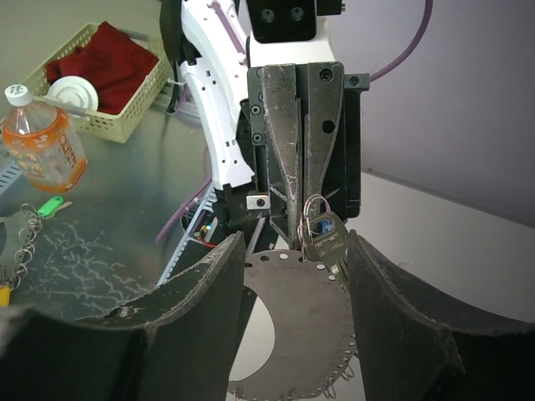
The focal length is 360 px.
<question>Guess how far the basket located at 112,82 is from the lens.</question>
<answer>802 mm</answer>
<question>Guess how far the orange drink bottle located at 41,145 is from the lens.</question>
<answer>565 mm</answer>
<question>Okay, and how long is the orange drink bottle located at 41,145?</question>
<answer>195 mm</answer>
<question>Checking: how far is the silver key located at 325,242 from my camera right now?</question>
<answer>168 mm</answer>
